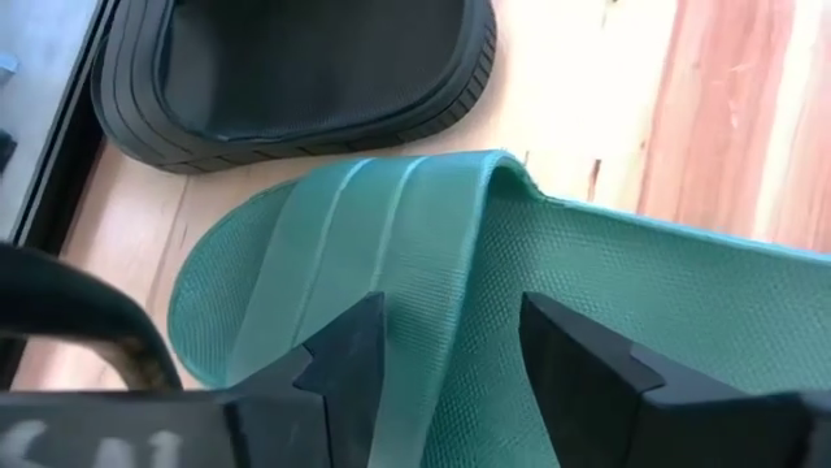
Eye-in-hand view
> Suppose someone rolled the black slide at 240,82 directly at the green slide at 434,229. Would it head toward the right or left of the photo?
Right
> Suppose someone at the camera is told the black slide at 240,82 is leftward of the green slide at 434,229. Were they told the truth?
Yes
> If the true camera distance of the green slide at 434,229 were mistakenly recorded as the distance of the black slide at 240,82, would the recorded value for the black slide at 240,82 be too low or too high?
Too low
